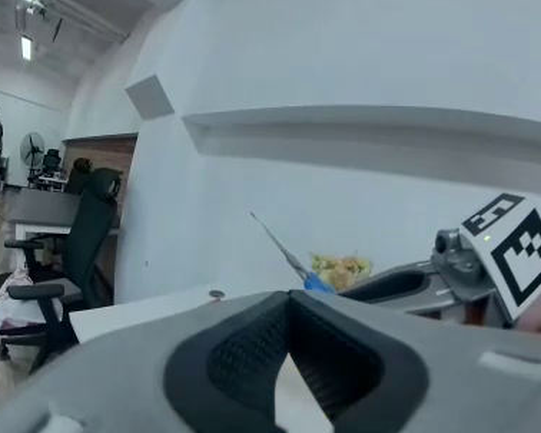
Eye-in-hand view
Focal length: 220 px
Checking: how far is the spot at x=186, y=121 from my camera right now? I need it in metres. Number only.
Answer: 0.992
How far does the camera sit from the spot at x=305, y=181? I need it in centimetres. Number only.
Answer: 77.1
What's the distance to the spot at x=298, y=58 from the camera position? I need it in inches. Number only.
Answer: 24.3
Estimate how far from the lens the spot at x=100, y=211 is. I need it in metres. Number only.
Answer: 0.995
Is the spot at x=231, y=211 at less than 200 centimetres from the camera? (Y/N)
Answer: Y
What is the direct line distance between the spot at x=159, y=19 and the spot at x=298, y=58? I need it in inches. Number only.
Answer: 41.9
